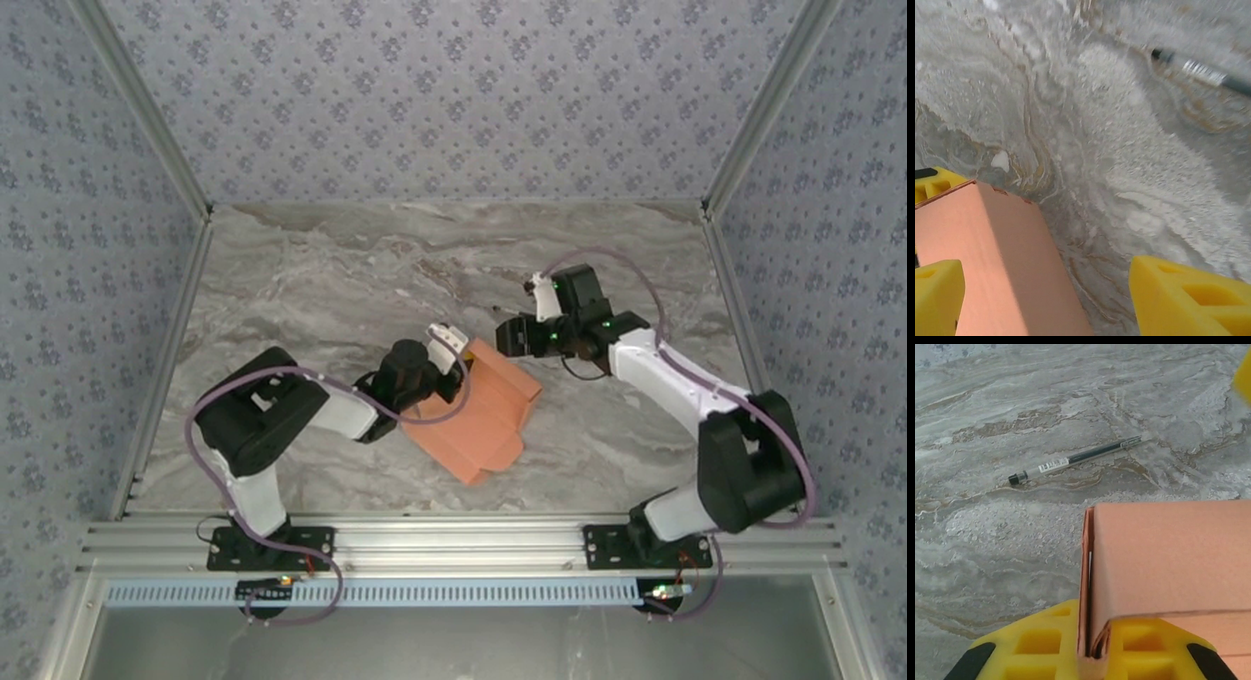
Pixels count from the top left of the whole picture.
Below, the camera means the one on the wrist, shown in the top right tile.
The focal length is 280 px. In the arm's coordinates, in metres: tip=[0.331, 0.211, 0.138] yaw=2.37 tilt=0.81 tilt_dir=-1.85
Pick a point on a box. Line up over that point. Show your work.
Box: at (991, 257)
Going straight down, the gripper lands at: (1121, 250)
Error right in the picture ≈ -0.037 m
Error up in the picture ≈ 0.003 m
Picture right, in the arm's axes = (cos(yaw), sin(yaw)) = (cos(2.37), sin(2.37)) = (-0.717, 0.697)
Picture up, in the arm's axes = (-sin(yaw), cos(yaw)) = (-0.697, -0.717)
Move = error right * picture right + error up * picture up = -0.037 * (-0.717, 0.697) + 0.003 * (-0.697, -0.717) = (0.024, -0.028) m
Goal = tip + move = (0.331, 0.211) + (0.024, -0.028) = (0.355, 0.183) m
Length of the move = sqrt(0.024^2 + (-0.028)^2) = 0.037 m
Lined up before the move (within 0.02 m)? 0.037 >= 0.02, so no
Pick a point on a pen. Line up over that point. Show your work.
Pen: at (1214, 73)
Going straight down, the gripper lands at: (1121, 250)
Error right in the picture ≈ 0.074 m
Error up in the picture ≈ 0.118 m
Picture right, in the arm's axes = (cos(yaw), sin(yaw)) = (cos(2.37), sin(2.37)) = (-0.717, 0.697)
Picture up, in the arm's axes = (-sin(yaw), cos(yaw)) = (-0.697, -0.717)
Move = error right * picture right + error up * picture up = 0.074 * (-0.717, 0.697) + 0.118 * (-0.697, -0.717) = (-0.135, -0.033) m
Goal = tip + move = (0.331, 0.211) + (-0.135, -0.033) = (0.196, 0.178) m
Length of the move = sqrt((-0.135)^2 + (-0.033)^2) = 0.139 m
Lined up before the move (within 0.02 m)? 0.139 >= 0.02, so no
